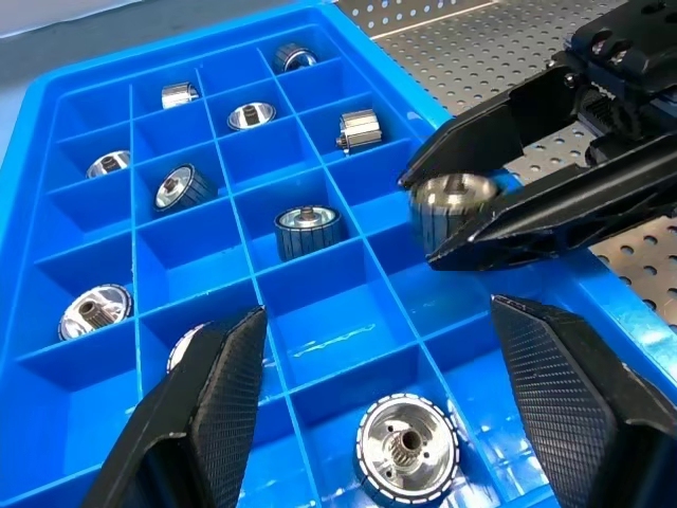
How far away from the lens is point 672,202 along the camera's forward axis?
13.0 cm

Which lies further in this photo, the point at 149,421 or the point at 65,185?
the point at 65,185

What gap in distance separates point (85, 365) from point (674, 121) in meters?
0.236

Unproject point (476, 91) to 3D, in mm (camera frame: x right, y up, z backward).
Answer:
(113, 136, -339)

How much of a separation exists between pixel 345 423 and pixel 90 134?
23.5 cm

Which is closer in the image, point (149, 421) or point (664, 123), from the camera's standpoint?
point (149, 421)

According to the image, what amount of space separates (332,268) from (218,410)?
13.6 cm

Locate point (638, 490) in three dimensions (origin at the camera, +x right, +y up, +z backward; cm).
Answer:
(4.5, -3.5, -6.2)

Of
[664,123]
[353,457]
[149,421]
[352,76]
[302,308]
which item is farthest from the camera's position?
[352,76]

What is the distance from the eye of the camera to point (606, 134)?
5.91 inches

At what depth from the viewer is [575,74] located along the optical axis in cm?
15.3

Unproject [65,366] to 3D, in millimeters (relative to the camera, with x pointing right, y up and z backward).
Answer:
(-118, -47, -179)

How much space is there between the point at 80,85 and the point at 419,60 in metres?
0.277

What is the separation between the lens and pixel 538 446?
84 mm

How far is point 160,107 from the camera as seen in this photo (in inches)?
12.05

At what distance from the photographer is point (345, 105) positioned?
0.854 ft

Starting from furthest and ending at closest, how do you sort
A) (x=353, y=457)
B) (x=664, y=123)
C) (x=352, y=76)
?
1. (x=352, y=76)
2. (x=353, y=457)
3. (x=664, y=123)

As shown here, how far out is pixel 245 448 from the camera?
84 mm

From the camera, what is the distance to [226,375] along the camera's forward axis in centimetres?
7.5

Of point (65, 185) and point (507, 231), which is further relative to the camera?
point (65, 185)

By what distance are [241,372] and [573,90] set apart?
16.2 centimetres

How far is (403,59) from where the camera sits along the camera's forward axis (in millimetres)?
382
